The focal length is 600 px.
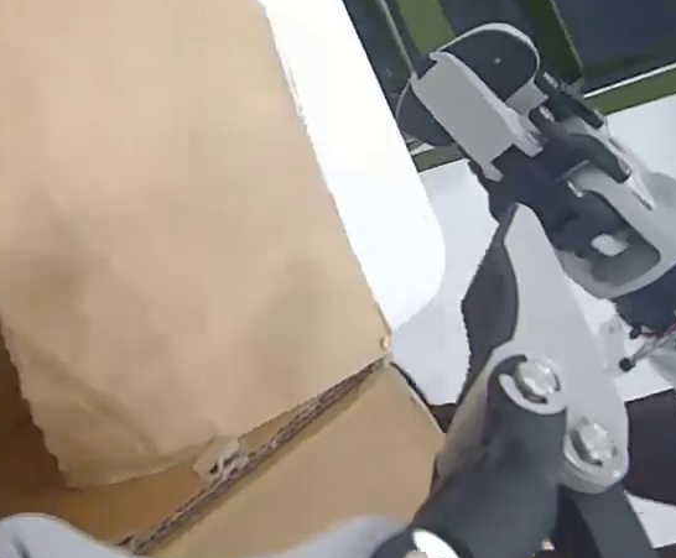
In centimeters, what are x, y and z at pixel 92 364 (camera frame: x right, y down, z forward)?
(-7.3, 2.7, 17.2)

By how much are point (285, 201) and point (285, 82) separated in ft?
0.14

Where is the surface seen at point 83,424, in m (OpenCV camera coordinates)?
(-0.075, 0.045, 0.174)

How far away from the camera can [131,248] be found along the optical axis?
0.574 ft

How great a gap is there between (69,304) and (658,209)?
0.22 m

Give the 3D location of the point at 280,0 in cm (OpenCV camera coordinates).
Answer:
(-3.9, -20.5, 41.6)

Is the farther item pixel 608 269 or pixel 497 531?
pixel 608 269

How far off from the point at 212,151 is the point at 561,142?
0.14 metres

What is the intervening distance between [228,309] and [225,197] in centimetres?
3.6

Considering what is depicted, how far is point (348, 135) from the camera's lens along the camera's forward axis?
452 millimetres

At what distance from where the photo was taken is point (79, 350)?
170mm

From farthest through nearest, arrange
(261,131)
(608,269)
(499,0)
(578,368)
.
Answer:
(499,0), (608,269), (261,131), (578,368)

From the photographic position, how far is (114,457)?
7.03 inches

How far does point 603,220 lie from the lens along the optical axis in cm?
24.7

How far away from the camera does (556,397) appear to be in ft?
0.29

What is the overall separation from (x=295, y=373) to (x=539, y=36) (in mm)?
1055

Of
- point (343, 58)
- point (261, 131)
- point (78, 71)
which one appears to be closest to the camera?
point (78, 71)

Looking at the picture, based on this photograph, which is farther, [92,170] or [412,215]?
[412,215]

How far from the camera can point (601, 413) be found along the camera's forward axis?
95mm

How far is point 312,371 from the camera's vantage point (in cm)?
19.7

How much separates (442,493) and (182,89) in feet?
0.48

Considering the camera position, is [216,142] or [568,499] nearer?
[568,499]

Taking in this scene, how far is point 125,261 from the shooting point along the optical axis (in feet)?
0.57
